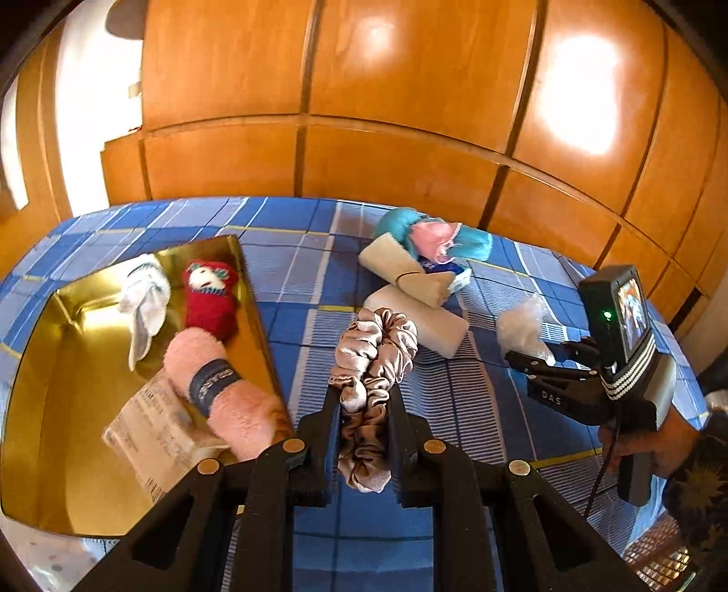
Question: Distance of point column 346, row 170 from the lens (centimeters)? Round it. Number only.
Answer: 46

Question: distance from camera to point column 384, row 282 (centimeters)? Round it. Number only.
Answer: 31

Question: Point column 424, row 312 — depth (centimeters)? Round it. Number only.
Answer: 26

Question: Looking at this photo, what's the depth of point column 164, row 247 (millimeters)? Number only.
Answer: 330

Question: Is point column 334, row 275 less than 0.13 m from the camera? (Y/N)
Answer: N

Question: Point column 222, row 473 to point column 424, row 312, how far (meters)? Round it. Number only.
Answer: 0.22

